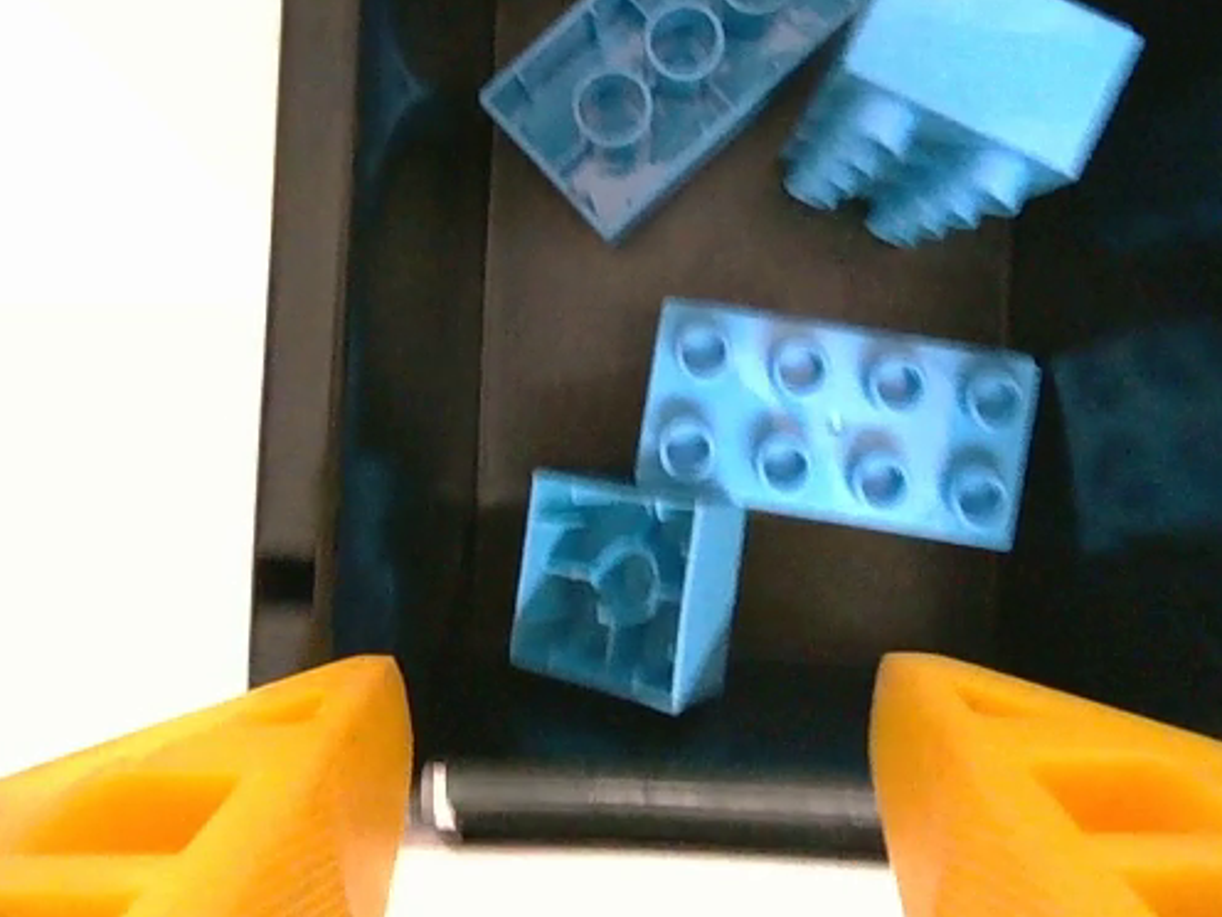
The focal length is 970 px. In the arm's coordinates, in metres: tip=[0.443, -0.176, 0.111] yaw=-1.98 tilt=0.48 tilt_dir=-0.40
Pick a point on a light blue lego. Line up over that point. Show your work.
Light blue lego: pixel (629, 570)
Where the gripper would land: (639, 572)
Offset right in the picture ≈ -0.002 m
Offset up in the picture ≈ -0.001 m
Picture right, in the arm's axes = (cos(yaw), sin(yaw)) = (cos(-1.98), sin(-1.98)) = (-0.398, -0.917)
Picture up, in the arm's axes = (-sin(yaw), cos(yaw)) = (0.917, -0.398)
Move = offset right × picture right + offset up × picture up = -0.002 × (-0.398, -0.917) + (-0.001) × (0.917, -0.398) = (0.000, 0.002) m
Goal = tip + move = (0.443, -0.176) + (0.000, 0.002) = (0.443, -0.174) m
Distance to move = √(0.000² + 0.002²) = 0.002 m
Lined up already (within 0.02 m)? 0.002 < 0.02, so yes
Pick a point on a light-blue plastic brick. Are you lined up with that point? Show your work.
Light-blue plastic brick: pixel (661, 62)
Where the gripper would land: (639, 572)
Offset right in the picture ≈ 0.005 m
Offset up in the picture ≈ 0.085 m
Picture right, in the arm's axes = (cos(yaw), sin(yaw)) = (cos(-1.98), sin(-1.98)) = (-0.398, -0.917)
Picture up, in the arm's axes = (-sin(yaw), cos(yaw)) = (0.917, -0.398)
Move = offset right × picture right + offset up × picture up = 0.005 × (-0.398, -0.917) + 0.085 × (0.917, -0.398) = (0.076, -0.038) m
Goal = tip + move = (0.443, -0.176) + (0.076, -0.038) = (0.519, -0.214) m
Distance to move = √(0.076² + (-0.038)²) = 0.085 m
Lined up (within 0.02 m)? 0.085 ≥ 0.02, so no
